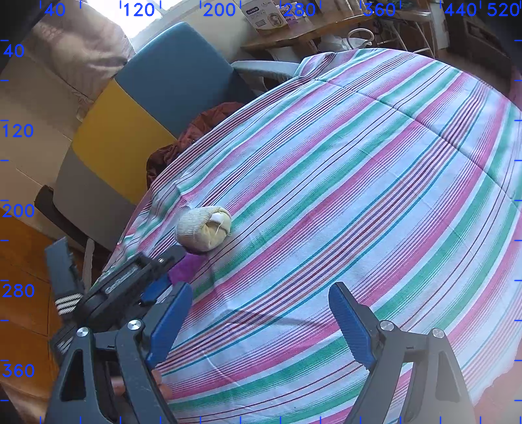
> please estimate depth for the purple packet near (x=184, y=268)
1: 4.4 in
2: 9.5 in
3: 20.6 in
2
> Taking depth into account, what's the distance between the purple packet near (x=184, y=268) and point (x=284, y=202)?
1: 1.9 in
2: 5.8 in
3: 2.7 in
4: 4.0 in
2
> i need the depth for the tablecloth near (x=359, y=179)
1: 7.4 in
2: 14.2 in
1
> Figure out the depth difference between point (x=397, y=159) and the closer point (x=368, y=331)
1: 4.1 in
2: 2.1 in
1
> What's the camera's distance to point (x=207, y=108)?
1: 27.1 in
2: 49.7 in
1
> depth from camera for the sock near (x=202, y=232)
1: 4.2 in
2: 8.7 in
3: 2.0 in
2
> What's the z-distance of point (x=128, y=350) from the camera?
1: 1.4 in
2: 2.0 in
2
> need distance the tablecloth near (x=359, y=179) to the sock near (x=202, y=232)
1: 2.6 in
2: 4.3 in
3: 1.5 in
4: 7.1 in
4
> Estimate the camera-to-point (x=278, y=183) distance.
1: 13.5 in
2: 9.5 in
2
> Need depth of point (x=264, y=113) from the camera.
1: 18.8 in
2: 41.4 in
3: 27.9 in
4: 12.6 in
4
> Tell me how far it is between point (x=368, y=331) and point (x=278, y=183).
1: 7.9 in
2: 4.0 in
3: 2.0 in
1
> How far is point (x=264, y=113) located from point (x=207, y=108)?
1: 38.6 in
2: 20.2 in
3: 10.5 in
2
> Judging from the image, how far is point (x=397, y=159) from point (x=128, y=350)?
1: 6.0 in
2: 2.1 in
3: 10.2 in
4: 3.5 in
3
